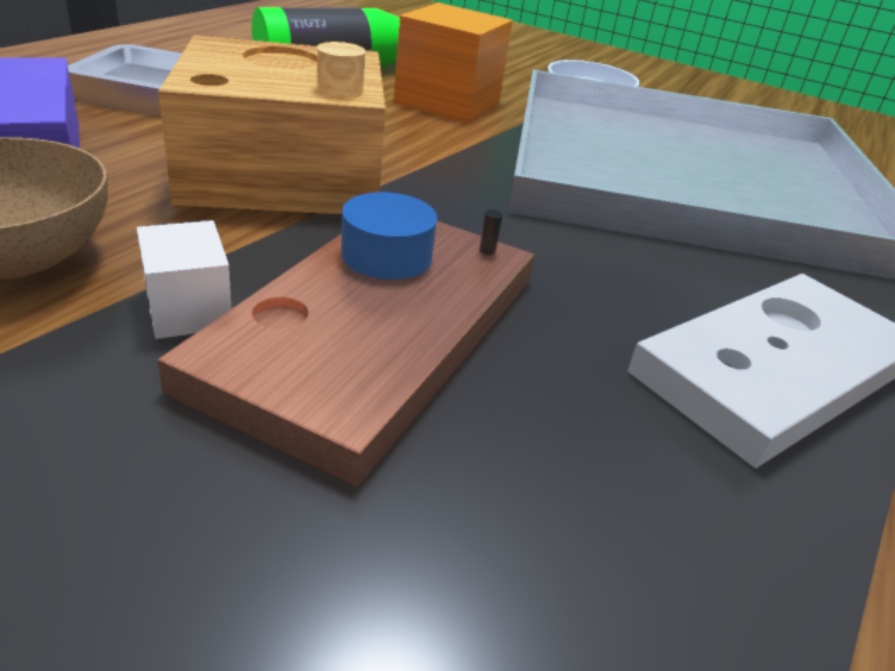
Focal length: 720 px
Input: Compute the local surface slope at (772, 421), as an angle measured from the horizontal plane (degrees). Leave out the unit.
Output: 0
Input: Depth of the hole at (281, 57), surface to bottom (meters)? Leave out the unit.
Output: 0.003
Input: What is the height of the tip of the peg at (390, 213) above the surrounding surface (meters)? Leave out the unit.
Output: 0.019
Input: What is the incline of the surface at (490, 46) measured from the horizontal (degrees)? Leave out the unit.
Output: 90
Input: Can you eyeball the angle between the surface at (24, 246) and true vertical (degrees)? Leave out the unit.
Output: 13
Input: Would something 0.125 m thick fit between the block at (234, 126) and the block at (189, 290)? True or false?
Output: False
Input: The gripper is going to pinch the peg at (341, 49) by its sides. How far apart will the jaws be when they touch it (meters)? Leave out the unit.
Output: 0.021
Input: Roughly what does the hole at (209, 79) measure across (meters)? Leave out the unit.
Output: 0.017
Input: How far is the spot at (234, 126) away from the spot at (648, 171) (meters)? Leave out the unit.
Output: 0.244
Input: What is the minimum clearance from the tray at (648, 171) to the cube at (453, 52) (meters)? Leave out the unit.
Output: 0.020
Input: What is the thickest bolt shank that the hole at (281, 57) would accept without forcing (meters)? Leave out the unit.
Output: 0.038
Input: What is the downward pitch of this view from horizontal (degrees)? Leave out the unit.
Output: 36
